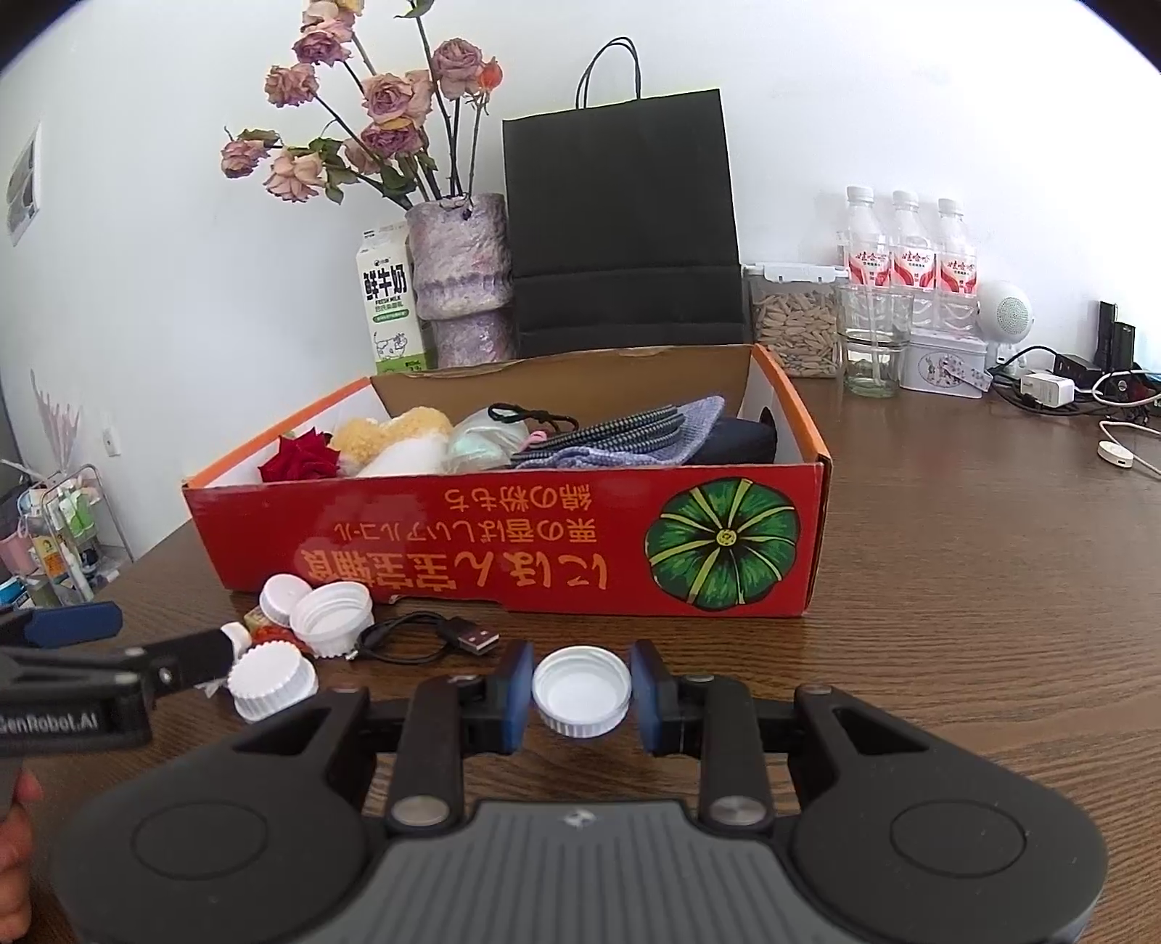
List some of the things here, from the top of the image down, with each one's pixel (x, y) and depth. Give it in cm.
1. black paper bag: [622, 229]; 51.5 cm
2. clear plastic bottle: [866, 248]; 49.8 cm
3. clear plastic bottle: [913, 250]; 48.2 cm
4. clear plastic bottle: [957, 279]; 47.6 cm
5. clear plastic food container: [794, 307]; 50.8 cm
6. clear drinking glass: [875, 323]; 47.2 cm
7. milk carton: [397, 335]; 65.2 cm
8. blue folded cloth: [699, 417]; 27.4 cm
9. yellow plush toy: [358, 442]; 33.5 cm
10. red fabric rose: [308, 456]; 30.4 cm
11. red cardboard box: [744, 541]; 19.7 cm
12. black USB cable: [456, 633]; 21.8 cm

